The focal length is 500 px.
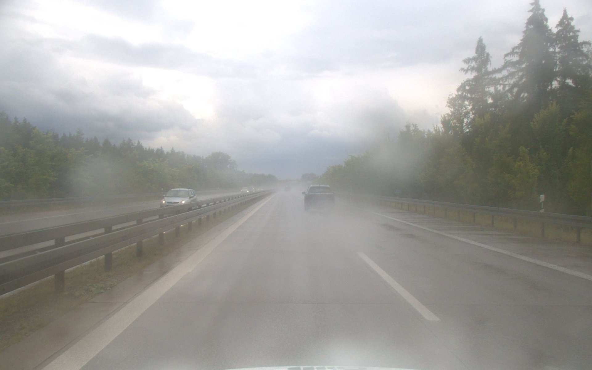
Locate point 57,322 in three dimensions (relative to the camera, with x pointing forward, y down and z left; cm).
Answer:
(557, 150, 272)

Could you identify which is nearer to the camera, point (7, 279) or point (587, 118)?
point (7, 279)

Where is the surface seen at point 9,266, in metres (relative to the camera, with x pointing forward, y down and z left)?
(5.24, 0.85, 3.07)

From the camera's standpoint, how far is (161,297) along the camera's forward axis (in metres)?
6.84

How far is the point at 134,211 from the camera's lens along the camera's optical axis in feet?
34.5

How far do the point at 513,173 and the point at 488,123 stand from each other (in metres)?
4.14

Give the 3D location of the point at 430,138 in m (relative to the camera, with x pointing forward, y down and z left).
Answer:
(37.96, -3.17, -9.92)

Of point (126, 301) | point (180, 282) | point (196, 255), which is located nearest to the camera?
point (126, 301)

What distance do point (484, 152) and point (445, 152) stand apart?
6.77 metres

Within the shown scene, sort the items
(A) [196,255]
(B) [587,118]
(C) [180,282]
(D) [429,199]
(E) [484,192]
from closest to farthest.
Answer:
(C) [180,282] → (A) [196,255] → (B) [587,118] → (E) [484,192] → (D) [429,199]

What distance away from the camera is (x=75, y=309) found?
6041 millimetres

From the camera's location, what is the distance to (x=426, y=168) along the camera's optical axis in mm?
40222

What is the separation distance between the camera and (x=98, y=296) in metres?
6.84

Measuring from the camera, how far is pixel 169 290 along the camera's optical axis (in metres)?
7.29

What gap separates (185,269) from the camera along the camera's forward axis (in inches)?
356

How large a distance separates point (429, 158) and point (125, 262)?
113 ft

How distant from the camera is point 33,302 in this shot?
6756 mm

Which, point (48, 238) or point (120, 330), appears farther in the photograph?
point (48, 238)

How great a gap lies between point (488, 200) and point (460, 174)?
3.98 meters

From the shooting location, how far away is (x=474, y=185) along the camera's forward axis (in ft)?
104

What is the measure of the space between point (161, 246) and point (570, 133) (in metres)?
16.8

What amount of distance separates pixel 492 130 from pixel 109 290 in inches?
1067

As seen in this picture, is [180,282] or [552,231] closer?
[180,282]
